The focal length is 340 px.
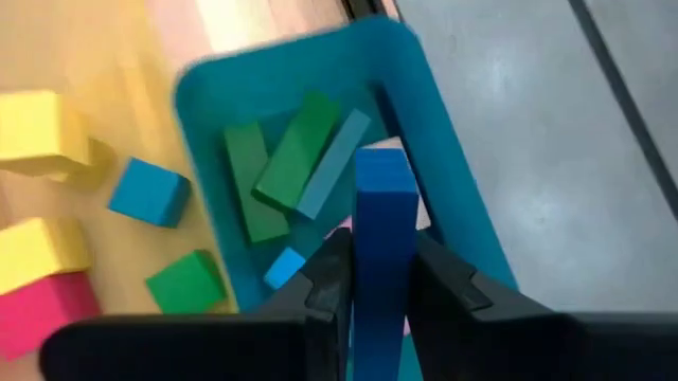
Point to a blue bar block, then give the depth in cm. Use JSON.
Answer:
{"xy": [381, 227], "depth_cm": 7.8}

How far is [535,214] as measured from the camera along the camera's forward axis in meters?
1.17

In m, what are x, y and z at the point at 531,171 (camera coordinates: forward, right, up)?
(1.187, 0.675, 0.068)

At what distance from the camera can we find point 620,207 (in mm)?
1220

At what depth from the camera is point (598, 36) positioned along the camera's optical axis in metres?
1.32

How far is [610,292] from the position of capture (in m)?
1.17

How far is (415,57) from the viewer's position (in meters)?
0.18

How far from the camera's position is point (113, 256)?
0.20 metres

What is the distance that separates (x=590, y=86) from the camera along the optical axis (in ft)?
4.20

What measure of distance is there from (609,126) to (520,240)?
585mm

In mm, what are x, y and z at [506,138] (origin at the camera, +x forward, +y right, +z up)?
(1192, 591, 186)

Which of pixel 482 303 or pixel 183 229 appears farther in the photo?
pixel 183 229

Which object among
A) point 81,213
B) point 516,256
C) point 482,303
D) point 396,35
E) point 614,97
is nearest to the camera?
point 482,303

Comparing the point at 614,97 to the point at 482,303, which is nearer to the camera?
the point at 482,303

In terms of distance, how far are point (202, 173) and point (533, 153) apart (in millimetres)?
1287

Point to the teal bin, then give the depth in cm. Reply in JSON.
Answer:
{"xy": [213, 78], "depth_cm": 17.3}

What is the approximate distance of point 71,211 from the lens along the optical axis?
0.20m

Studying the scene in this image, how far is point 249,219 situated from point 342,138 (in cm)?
7.3

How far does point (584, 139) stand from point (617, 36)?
47.3 centimetres
